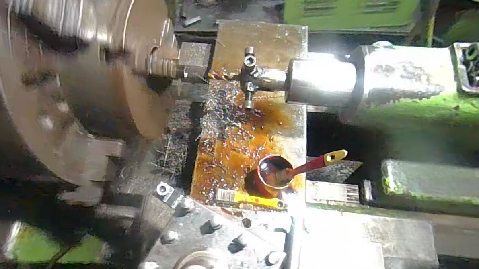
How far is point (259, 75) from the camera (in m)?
0.381
